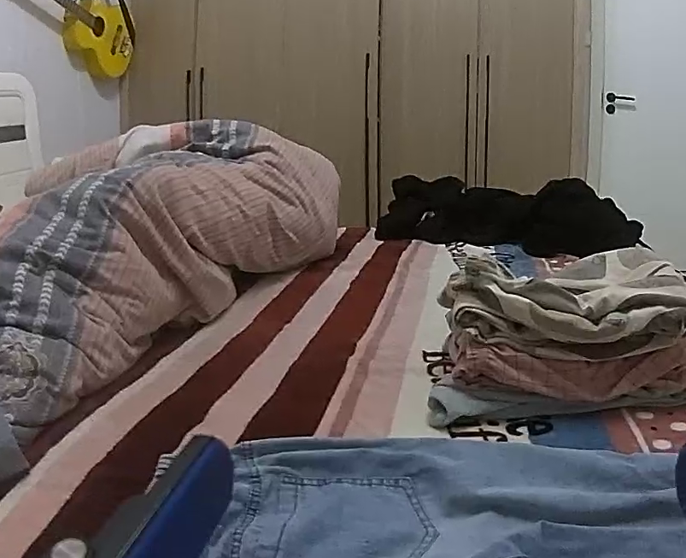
Checking: how far is pixel column 49, row 39 from my camera right now?
[1] 176.7 cm [2] 365.6 cm
1

Estimate the extra distance from the camera to pixel column 530, row 273 compared with pixel column 467, row 423.
[1] 167.7 cm [2] 49.3 cm [3] 90.9 cm
2

Which is further off, pixel column 420, row 313 or pixel column 377, row 374?
[1] pixel column 377, row 374 [2] pixel column 420, row 313
2

What depth would a depth sensor at the camera report for pixel column 433, row 32?
[1] 200.7 cm [2] 380.6 cm
1

Taking 110 cm as the threshold, is pixel column 438, row 390 beyond it from the camera?
[1] No [2] Yes
1

Could you tell me how far apart pixel column 438, row 390 and pixel column 530, row 273 really are?
[1] 111.0 cm [2] 217.9 cm [3] 56.6 cm
3

Tell me how far it is between pixel column 49, row 39 and pixel column 377, row 374.
[1] 421.5 cm [2] 47.8 cm [3] 204.0 cm [4] 98.7 cm
3

Q: distance between pixel column 467, row 423 and pixel column 433, row 32?
[1] 119.3 cm [2] 74.3 cm [3] 191.6 cm [4] 46.3 cm
3

